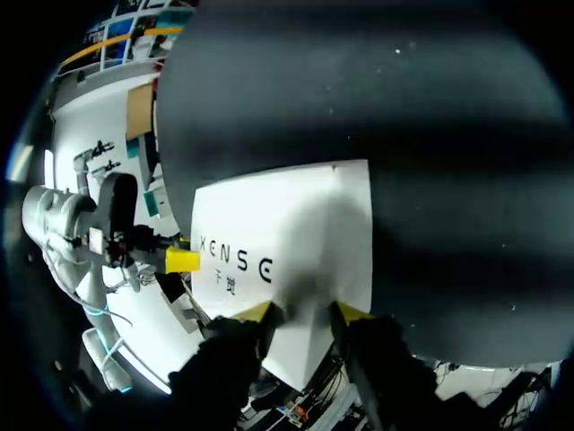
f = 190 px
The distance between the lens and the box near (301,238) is 9.6 cm.
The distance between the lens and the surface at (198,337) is 291.6 cm.
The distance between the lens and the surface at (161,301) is 240.9 cm.
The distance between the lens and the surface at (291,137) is 15.2 cm.
